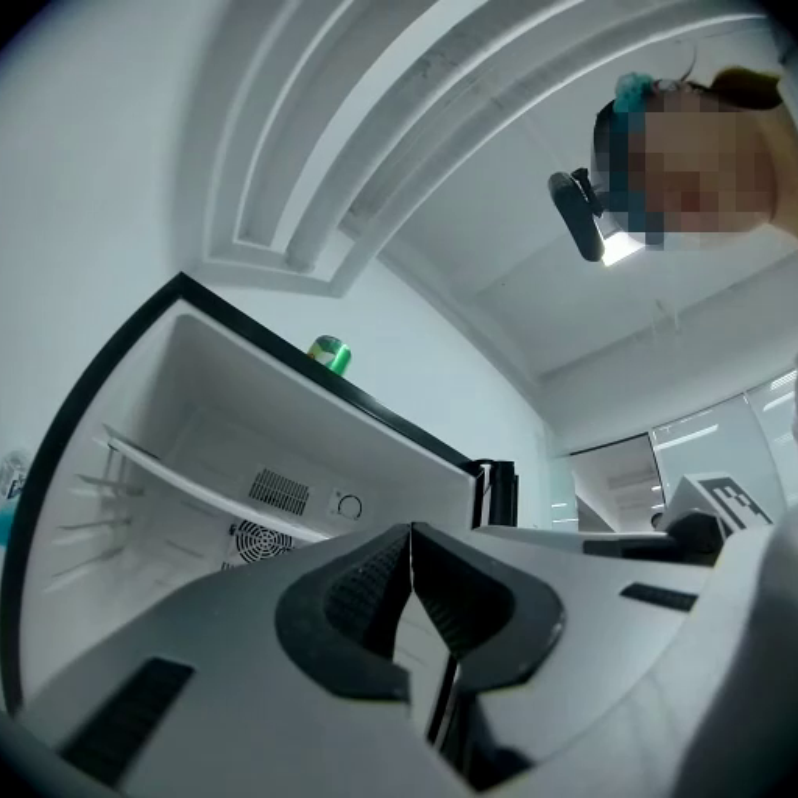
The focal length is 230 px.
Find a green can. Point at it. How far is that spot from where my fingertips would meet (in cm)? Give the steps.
Where the fingertips would meet: at (418, 507), depth ≈ 11.0 cm
Green can: at (329, 356), depth ≈ 31.7 cm
Forward = object depth - fingertip depth = 31.7 - 11.0 = 20.7 cm
Right of the fingertips ≈ -11.0 cm
Down from the fingertips ≈ -11.5 cm
Total distance = √(forward² + right² + down²) = √(20.7² + (-11.0)² + (-11.5)²) = 26.1 cm
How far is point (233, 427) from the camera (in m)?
0.306
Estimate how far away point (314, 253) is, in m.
0.860
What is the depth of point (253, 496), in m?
0.299
